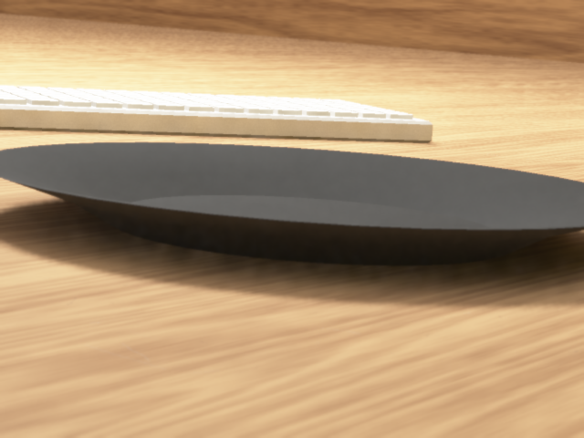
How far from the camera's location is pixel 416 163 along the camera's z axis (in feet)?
2.423

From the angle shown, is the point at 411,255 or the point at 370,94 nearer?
the point at 411,255

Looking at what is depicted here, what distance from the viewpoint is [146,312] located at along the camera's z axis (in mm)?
459

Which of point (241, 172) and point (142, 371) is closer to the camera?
point (142, 371)

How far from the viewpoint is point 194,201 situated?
0.671 meters

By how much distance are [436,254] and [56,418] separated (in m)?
0.241

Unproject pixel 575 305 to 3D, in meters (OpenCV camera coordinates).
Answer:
(0.085, 0.026, 0.516)

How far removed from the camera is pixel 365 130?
1.050 meters

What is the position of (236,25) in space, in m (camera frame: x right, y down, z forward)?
(-0.110, -0.385, 3.397)

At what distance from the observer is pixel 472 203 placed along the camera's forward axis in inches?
27.14

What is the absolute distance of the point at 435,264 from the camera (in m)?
0.575

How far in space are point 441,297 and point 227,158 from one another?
237mm

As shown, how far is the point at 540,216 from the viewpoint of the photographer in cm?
65.0

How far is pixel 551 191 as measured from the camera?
684 millimetres

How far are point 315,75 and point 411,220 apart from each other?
1.226 meters

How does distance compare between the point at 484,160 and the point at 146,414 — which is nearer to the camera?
the point at 146,414

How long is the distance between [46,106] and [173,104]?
8.1cm
